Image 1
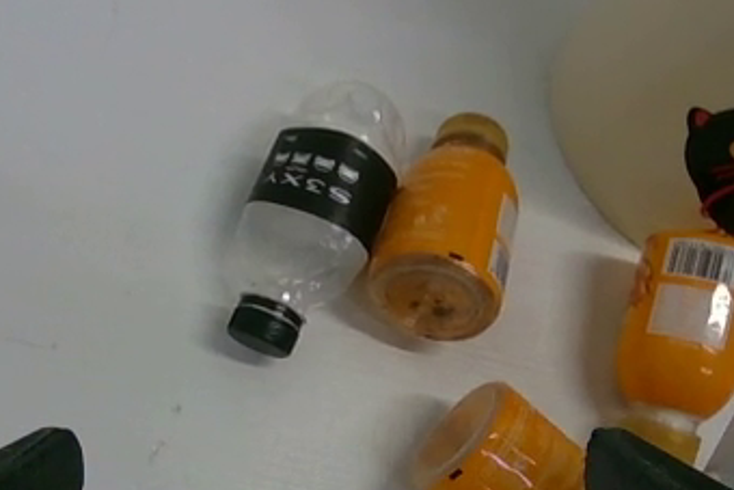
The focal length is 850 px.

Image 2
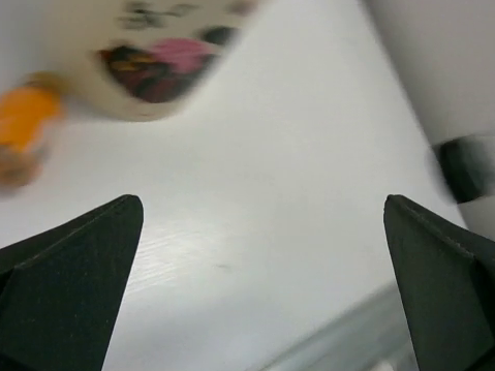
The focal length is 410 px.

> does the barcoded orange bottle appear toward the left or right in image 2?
Left.
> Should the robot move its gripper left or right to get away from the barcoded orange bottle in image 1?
Left.
